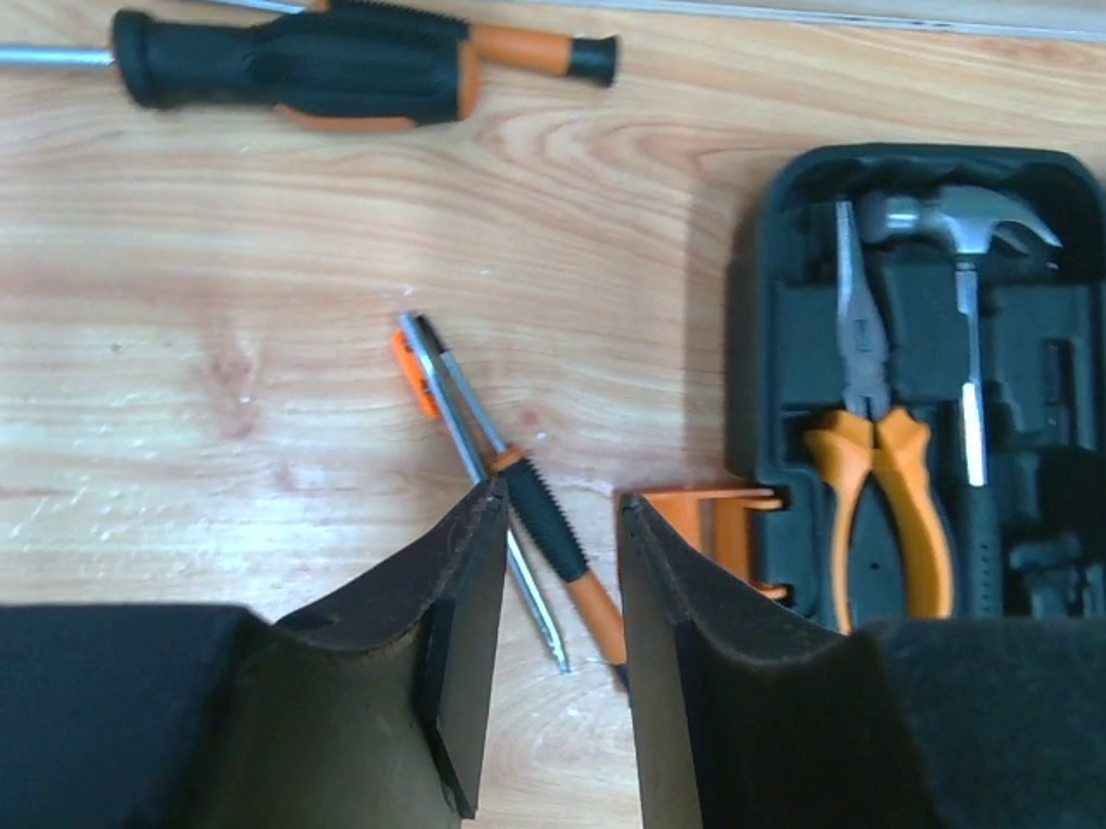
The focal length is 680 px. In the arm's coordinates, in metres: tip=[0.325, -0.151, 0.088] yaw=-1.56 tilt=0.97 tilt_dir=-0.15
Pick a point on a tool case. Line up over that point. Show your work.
Tool case: pixel (1042, 311)
Where the gripper would land: (515, 494)
Error right in the picture ≈ 0.184 m
Error up in the picture ≈ 0.068 m
Picture right, in the arm's axes = (cos(yaw), sin(yaw)) = (cos(-1.56), sin(-1.56)) = (0.011, -1.000)
Picture up, in the arm's axes = (-sin(yaw), cos(yaw)) = (1.000, 0.011)
Move = error right × picture right + error up × picture up = 0.184 × (0.011, -1.000) + 0.068 × (1.000, 0.011) = (0.070, -0.183) m
New position = tip + move = (0.325, -0.151) + (0.070, -0.183) = (0.395, -0.334) m
Distance to move = √(0.070² + (-0.183)²) = 0.196 m
Already lined up (within 0.02 m)? 0.196 ≥ 0.02, so no
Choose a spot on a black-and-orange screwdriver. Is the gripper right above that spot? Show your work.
Black-and-orange screwdriver: pixel (339, 68)
Where the gripper would land: (515, 494)
Error right in the picture ≈ -0.057 m
Error up in the picture ≈ 0.116 m
Picture right, in the arm's axes = (cos(yaw), sin(yaw)) = (cos(-1.56), sin(-1.56)) = (0.011, -1.000)
Picture up, in the arm's axes = (-sin(yaw), cos(yaw)) = (1.000, 0.011)
Move = error right × picture right + error up × picture up = -0.057 × (0.011, -1.000) + 0.116 × (1.000, 0.011) = (0.115, 0.058) m
New position = tip + move = (0.325, -0.151) + (0.115, 0.058) = (0.440, -0.093) m
Distance to move = √(0.115² + 0.058²) = 0.129 m
Lined up (within 0.02 m)? 0.129 ≥ 0.02, so no
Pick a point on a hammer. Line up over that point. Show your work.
Hammer: pixel (958, 216)
Where the gripper would land: (515, 494)
Error right in the picture ≈ 0.148 m
Error up in the picture ≈ 0.098 m
Picture right, in the arm's axes = (cos(yaw), sin(yaw)) = (cos(-1.56), sin(-1.56)) = (0.011, -1.000)
Picture up, in the arm's axes = (-sin(yaw), cos(yaw)) = (1.000, 0.011)
Move = error right × picture right + error up × picture up = 0.148 × (0.011, -1.000) + 0.098 × (1.000, 0.011) = (0.100, -0.147) m
New position = tip + move = (0.325, -0.151) + (0.100, -0.147) = (0.425, -0.298) m
Distance to move = √(0.100² + (-0.147)²) = 0.178 m
Already lined up (within 0.02 m)? 0.178 ≥ 0.02, so no
